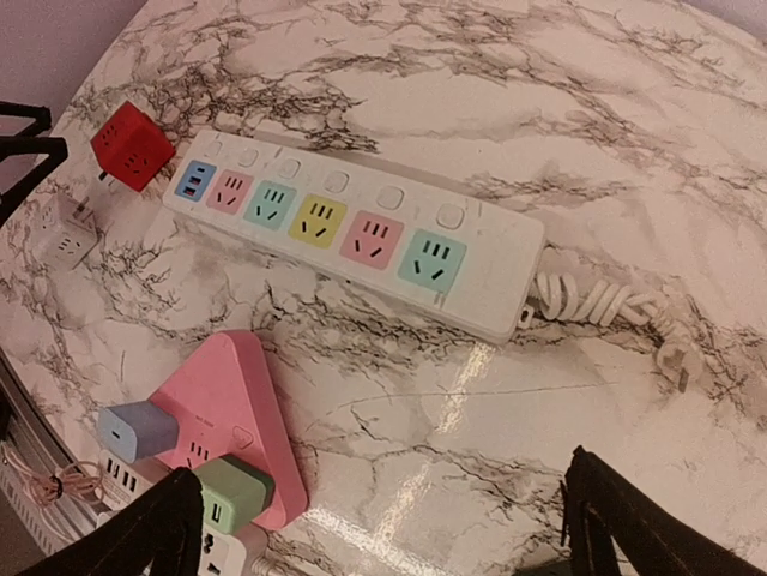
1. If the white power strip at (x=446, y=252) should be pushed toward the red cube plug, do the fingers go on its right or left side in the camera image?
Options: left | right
right
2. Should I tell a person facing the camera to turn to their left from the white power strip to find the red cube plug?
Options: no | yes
no
